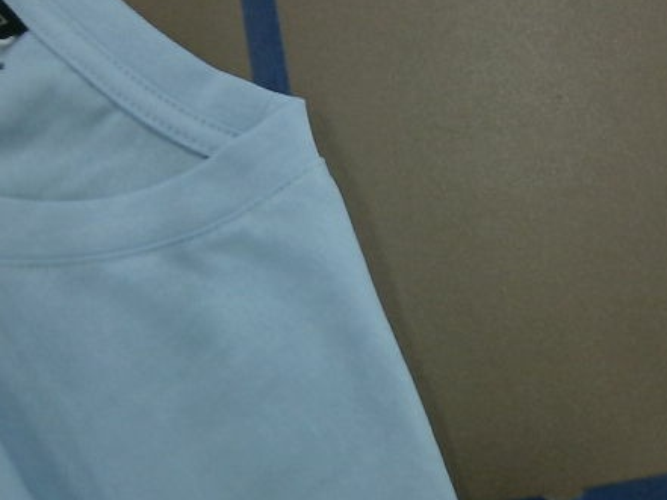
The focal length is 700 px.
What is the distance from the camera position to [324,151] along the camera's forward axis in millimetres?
194

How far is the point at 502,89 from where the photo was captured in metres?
0.195

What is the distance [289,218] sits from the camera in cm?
18.3

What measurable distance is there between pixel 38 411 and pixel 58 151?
7.0 centimetres

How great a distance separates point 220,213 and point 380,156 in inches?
1.80

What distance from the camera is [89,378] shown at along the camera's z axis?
176mm

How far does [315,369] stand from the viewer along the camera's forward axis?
17.3 cm

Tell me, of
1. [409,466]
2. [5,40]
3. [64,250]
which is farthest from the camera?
[5,40]

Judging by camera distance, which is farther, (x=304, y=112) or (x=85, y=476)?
(x=304, y=112)

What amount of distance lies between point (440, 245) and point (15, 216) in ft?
0.370

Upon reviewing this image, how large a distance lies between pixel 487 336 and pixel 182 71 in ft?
0.368

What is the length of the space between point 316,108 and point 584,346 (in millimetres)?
97

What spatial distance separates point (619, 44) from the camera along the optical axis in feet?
0.647

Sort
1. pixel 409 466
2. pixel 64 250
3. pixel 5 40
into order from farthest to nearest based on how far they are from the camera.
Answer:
pixel 5 40 > pixel 64 250 > pixel 409 466

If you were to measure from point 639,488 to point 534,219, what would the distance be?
71 millimetres

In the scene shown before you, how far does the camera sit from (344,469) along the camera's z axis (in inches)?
6.48

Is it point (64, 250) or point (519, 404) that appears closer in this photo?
point (519, 404)

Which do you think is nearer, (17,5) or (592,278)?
(592,278)

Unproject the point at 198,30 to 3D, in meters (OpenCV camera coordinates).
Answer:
(-0.039, -0.063, 0.208)

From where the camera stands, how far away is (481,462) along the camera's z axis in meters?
0.164

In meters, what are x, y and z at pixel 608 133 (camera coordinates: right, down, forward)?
(0.075, -0.032, 0.189)

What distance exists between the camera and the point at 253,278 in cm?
18.1

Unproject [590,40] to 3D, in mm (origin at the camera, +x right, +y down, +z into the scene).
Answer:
(73, -60, 198)
